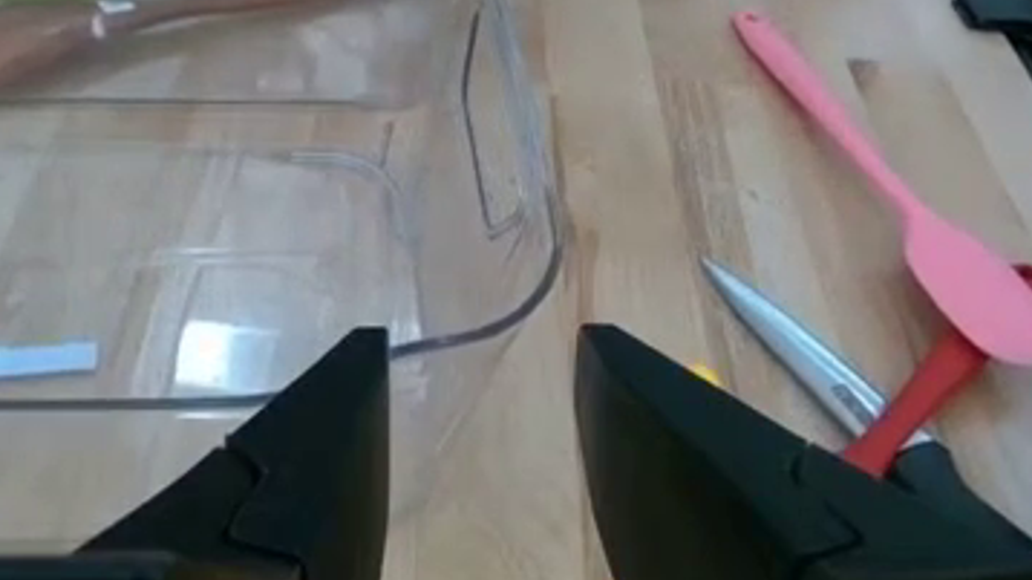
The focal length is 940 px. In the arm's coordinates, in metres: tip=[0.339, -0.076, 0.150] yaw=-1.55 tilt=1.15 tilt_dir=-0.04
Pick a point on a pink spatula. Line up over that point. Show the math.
Pink spatula: at (1001, 315)
Spot straight below the gripper: below the image
Offset right in the image ≈ 0.207 m
Offset up in the image ≈ 0.125 m
Image right, in the arm's axes = (cos(yaw), sin(yaw)) = (cos(-1.55), sin(-1.55)) = (0.021, -1.000)
Image up, in the arm's axes = (-sin(yaw), cos(yaw)) = (1.000, 0.021)
Move = offset right · image right + offset up · image up = 0.207 · (0.021, -1.000) + 0.125 · (1.000, 0.021) = (0.129, -0.204) m
Goal = tip + move = (0.339, -0.076) + (0.129, -0.204) = (0.468, -0.280) m
Distance to move = √(0.129² + (-0.204)²) = 0.241 m
Already lined up (within 0.02 m)? 0.241 ≥ 0.02, so no
